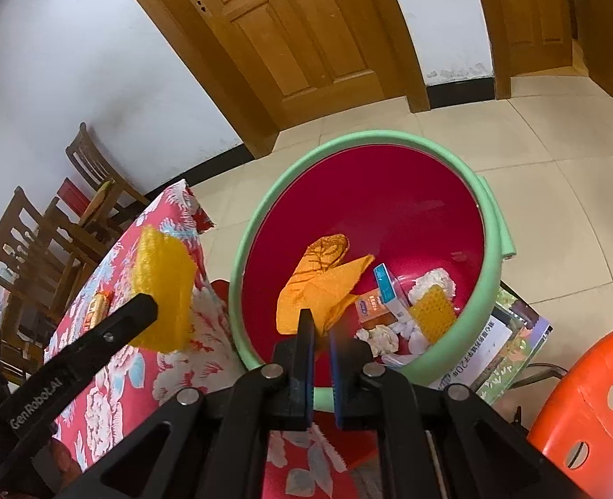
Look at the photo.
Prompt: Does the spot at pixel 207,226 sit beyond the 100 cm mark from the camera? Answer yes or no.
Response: no

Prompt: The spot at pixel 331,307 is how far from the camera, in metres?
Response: The spot at pixel 331,307 sits about 0.115 m away.

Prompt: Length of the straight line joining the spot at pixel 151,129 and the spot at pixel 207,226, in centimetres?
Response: 135.2 cm or so.

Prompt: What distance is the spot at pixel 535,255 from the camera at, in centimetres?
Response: Maybe 56.1 cm.

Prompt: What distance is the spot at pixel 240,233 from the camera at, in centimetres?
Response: 120.3 cm or so.

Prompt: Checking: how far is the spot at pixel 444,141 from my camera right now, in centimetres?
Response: Roughly 93.4 cm from the viewpoint.

